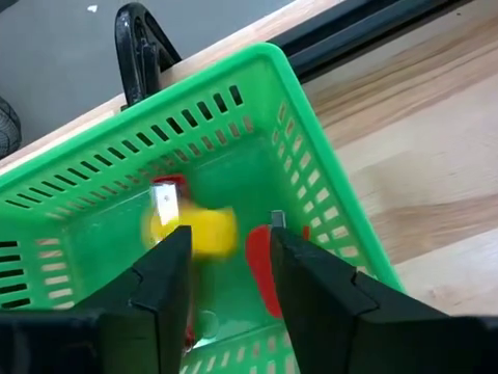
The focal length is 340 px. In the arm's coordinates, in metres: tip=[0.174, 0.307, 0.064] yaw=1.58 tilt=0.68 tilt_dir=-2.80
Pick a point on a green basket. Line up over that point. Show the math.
Green basket: pixel (178, 135)
Going straight down, the gripper lands at: (249, 260)
Gap right in the picture ≈ -0.024 m
Gap up in the picture ≈ 0.049 m
Picture right, in the arm's axes = (cos(yaw), sin(yaw)) = (cos(1.58), sin(1.58)) = (-0.009, 1.000)
Picture up, in the arm's axes = (-sin(yaw), cos(yaw)) = (-1.000, -0.009)
Move = gap right * picture right + gap up * picture up = -0.024 * (-0.009, 1.000) + 0.049 * (-1.000, -0.009) = (-0.049, -0.024) m
New position = tip + move = (0.174, 0.307) + (-0.049, -0.024) = (0.125, 0.283) m
Length of the move = sqrt((-0.049)^2 + (-0.024)^2) = 0.055 m
Lined up already (within 0.02 m)? 0.055 >= 0.02, so no
